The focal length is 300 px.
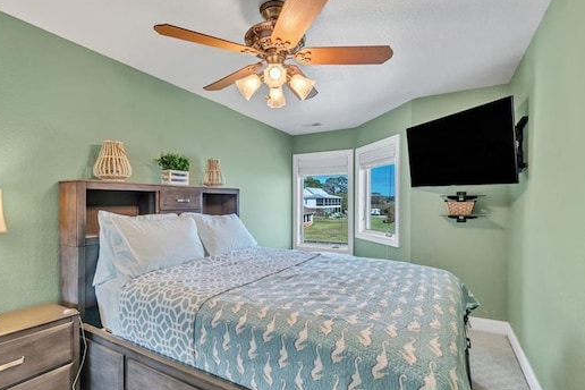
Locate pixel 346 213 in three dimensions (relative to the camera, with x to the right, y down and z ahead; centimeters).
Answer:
(85, 30, 487)

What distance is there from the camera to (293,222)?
520 centimetres

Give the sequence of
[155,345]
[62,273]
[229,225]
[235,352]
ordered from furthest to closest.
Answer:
[229,225] → [62,273] → [155,345] → [235,352]

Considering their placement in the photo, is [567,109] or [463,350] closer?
[463,350]

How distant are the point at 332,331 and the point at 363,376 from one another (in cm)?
20

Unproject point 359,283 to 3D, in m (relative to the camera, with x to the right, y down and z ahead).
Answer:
(0.42, 0.57, 1.93)

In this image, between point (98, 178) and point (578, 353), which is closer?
point (578, 353)

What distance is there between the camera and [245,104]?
12.2ft

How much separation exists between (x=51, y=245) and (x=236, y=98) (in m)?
2.32

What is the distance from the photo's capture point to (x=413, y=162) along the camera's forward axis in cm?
317

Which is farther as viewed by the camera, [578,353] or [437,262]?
[437,262]

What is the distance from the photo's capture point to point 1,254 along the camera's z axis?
180cm

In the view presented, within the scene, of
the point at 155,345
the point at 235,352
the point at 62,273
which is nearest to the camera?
the point at 235,352

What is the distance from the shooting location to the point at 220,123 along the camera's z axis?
3.72 m

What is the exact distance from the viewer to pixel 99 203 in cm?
239

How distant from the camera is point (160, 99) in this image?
115 inches

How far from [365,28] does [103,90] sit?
2.13 meters

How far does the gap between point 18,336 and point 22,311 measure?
1.23 feet

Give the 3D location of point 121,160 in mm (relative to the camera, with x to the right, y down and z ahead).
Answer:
(-1369, -275, 2314)

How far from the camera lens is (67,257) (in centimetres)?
204

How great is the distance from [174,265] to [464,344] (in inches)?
74.3

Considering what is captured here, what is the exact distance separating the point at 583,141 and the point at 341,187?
3479 millimetres

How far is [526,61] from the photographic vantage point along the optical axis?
254 cm
